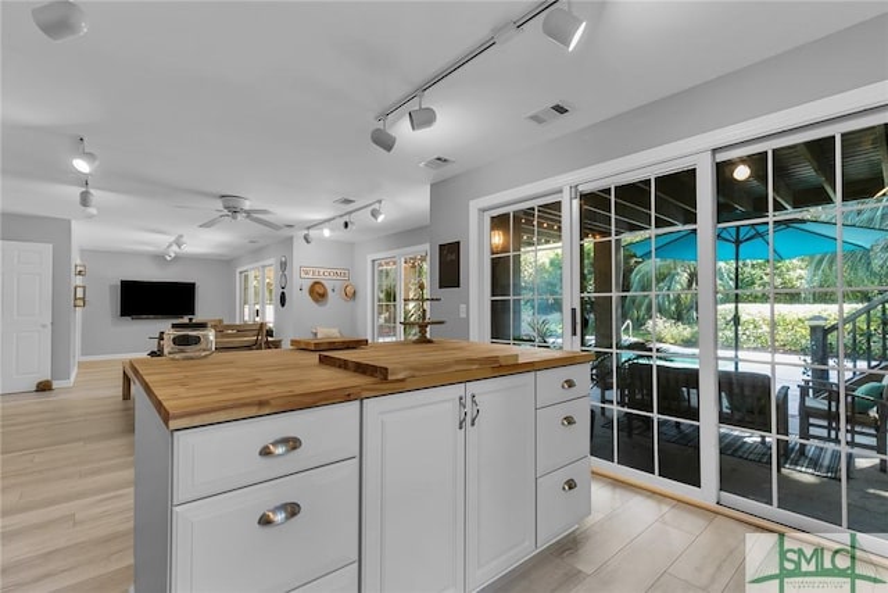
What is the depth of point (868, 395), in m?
1.86
